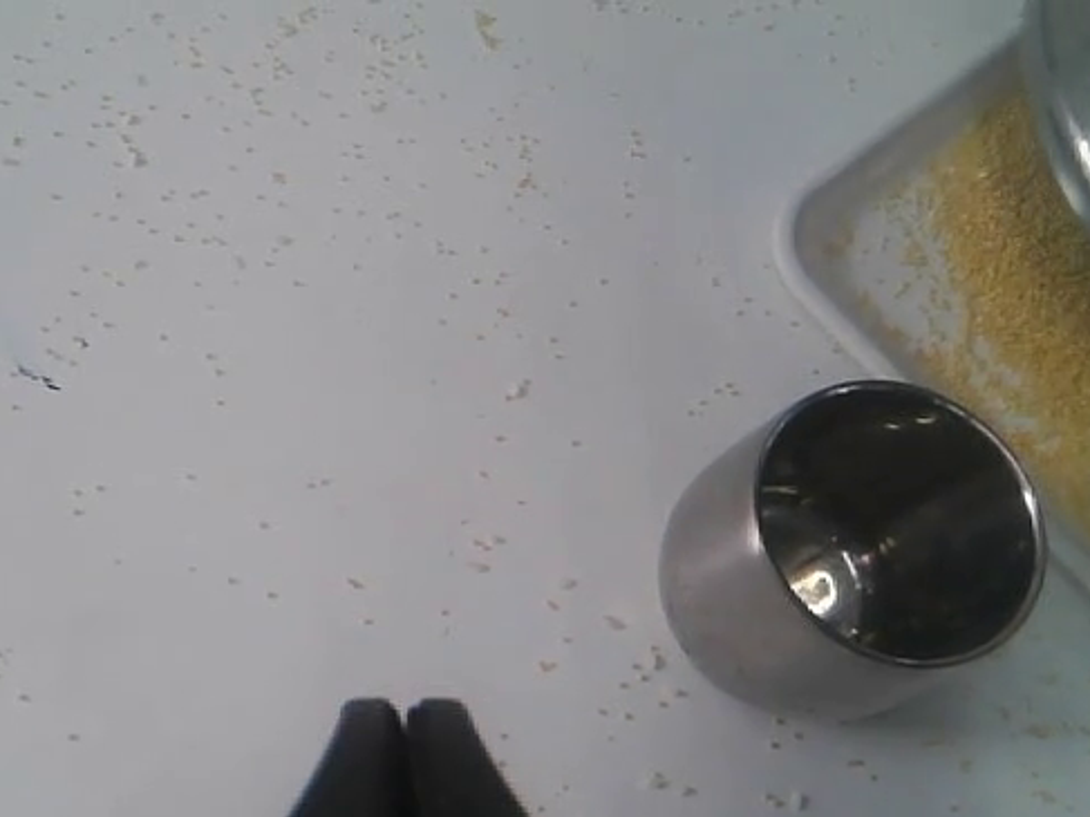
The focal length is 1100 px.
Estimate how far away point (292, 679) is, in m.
0.306
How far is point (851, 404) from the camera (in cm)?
26.7
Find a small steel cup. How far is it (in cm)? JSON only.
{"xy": [853, 553], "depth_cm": 31.2}
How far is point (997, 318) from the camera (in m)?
0.363
